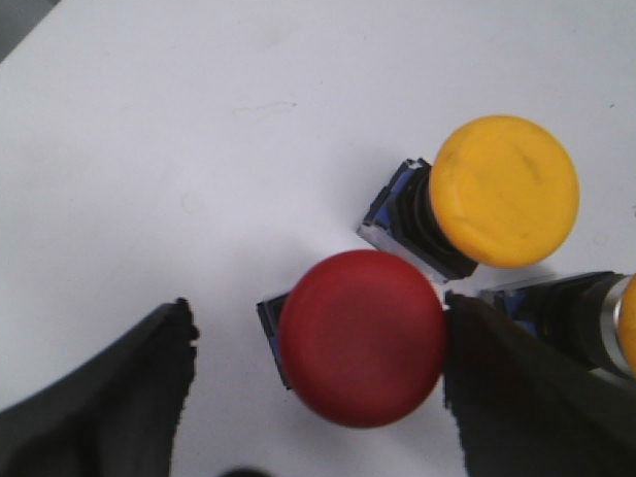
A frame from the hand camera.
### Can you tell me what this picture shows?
It shows a close-up of a red round-topped object and some yellow-orange ones with dark bases on a white surface, with blurry dark gripper fingers at the bottom.

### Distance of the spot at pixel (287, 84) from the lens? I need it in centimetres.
19.4cm

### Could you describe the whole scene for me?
A plain, pale surface fills most of the view, and its left side is largely empty. Toward the middle and right are objects with smooth, round caps on dark bases, one red and others yellow-orange, with one cut off by the right edge. Two dark, out-of-focus gripper fingers reach in from the bottom, on either side of the red cap.

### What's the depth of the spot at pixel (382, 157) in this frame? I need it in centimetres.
19.7cm

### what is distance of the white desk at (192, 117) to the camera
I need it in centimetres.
18.6cm

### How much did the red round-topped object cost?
I can't tell its price from a photo.

